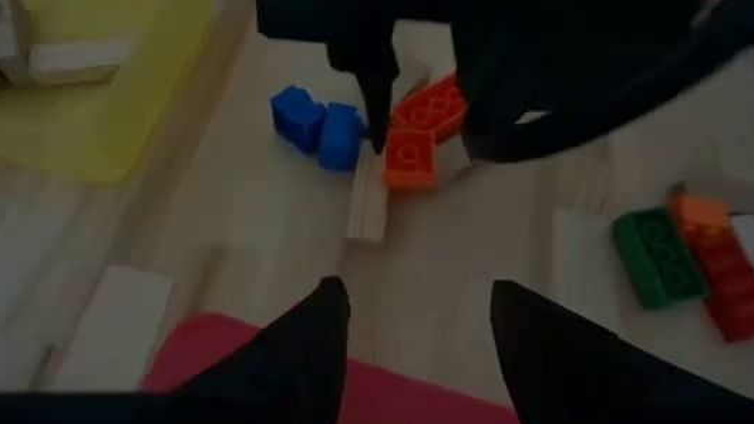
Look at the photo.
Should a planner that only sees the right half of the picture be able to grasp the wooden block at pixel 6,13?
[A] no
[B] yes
A
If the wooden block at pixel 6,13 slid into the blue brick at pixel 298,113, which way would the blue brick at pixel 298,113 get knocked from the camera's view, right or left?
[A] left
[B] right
B
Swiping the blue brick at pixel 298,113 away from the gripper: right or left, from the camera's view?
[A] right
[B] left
B
